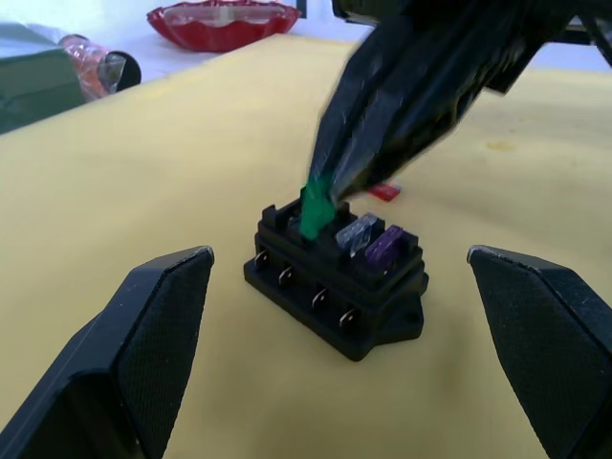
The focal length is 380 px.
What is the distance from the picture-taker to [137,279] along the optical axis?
74 millimetres

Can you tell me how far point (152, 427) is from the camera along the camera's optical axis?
6.5cm

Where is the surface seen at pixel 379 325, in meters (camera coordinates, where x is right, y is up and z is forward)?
(0.029, -0.036, 0.137)

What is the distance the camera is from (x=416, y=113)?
0.320ft

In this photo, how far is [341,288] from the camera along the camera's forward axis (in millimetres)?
139

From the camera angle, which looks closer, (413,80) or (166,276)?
(166,276)

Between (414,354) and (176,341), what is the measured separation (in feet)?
0.31

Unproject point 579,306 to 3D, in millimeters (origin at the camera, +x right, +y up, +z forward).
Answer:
(50, -14, 66)

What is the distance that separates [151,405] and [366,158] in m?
0.08

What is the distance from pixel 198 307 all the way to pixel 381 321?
0.07 meters

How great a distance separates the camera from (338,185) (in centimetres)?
11.0

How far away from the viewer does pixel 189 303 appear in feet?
0.28

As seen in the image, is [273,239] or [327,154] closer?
[327,154]

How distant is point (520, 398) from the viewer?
0.08m

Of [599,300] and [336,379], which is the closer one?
[599,300]

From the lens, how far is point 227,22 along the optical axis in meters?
0.59

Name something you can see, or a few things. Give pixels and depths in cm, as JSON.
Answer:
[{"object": "green fuse", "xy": [314, 208], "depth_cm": 13.2}]

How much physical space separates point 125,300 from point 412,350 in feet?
0.36
